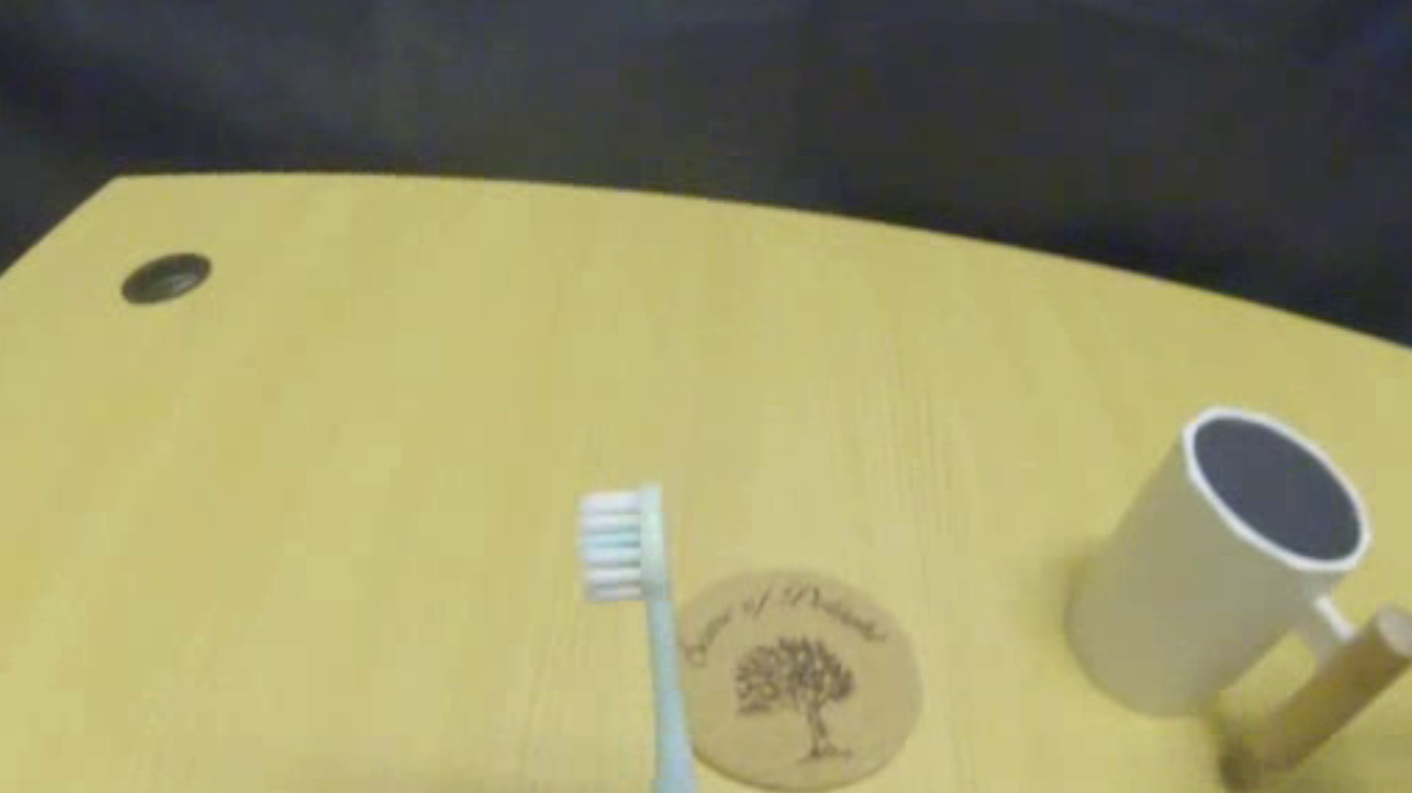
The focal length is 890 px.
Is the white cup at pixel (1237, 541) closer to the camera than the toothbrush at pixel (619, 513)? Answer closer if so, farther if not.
Farther.
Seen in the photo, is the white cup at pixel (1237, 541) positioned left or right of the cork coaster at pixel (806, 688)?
Right.
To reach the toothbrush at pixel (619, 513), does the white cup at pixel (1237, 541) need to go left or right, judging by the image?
Left.
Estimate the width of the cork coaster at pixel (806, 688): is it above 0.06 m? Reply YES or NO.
YES.
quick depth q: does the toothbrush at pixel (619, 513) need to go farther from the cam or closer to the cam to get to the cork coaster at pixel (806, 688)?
Farther.
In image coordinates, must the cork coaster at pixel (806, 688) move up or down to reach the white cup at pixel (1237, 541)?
Up.
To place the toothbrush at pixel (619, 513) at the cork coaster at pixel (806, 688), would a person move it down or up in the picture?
Down.
